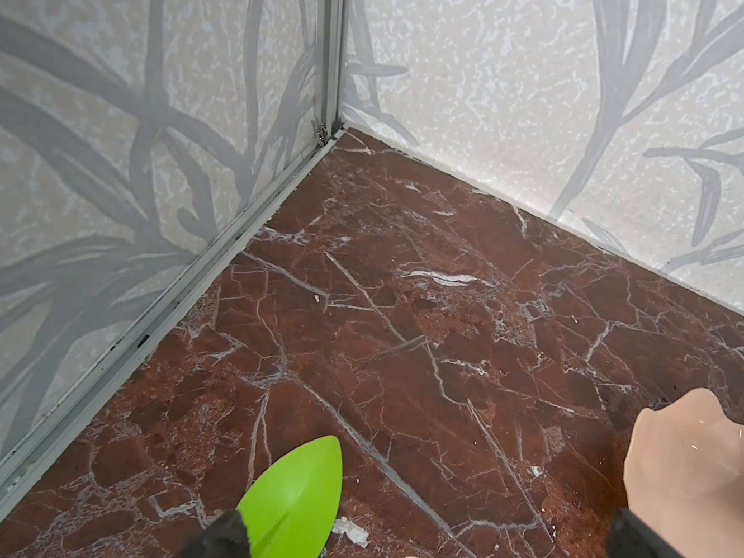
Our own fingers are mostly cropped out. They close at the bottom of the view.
Query: Compute the lateral displacement of the marble @ (412, 322) from the center of the fingertips. Tell me briefly.
Result: Something like 0.5 in to the left.
Query: How much farther forward along the gripper's pointing direction is the marble @ (412, 322) than the fingertips? Tell me briefly.
Result: About 12.4 in.
